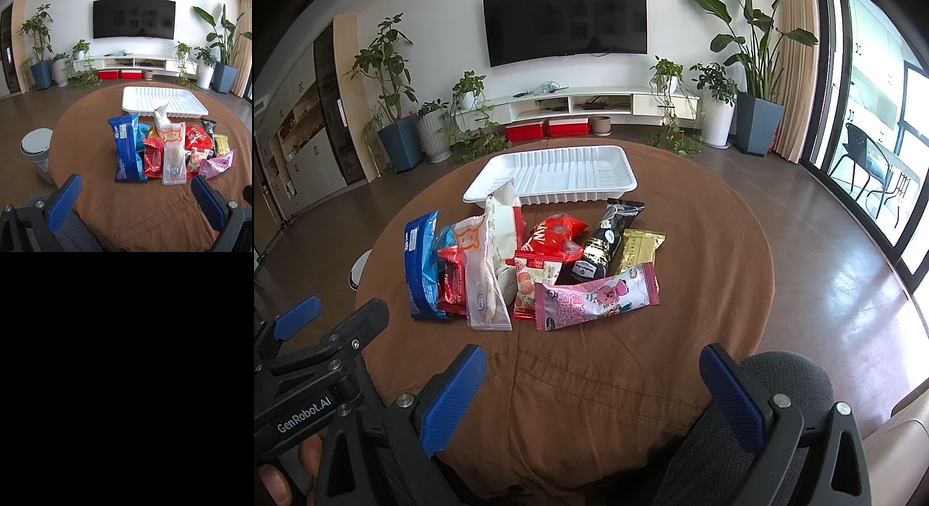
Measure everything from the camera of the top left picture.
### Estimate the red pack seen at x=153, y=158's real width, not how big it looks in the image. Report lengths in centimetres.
I'd estimate 3.7 cm.

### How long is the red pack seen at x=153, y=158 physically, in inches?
Probably 3.0 in.

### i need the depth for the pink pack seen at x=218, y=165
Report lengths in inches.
It's roughly 9.4 in from the lens.

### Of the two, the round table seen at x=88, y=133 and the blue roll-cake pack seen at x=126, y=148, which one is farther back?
The round table is the farther one.

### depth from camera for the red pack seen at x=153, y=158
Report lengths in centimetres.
I'd estimate 24.6 cm.

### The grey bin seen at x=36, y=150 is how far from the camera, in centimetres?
Roughly 51.6 cm from the viewpoint.

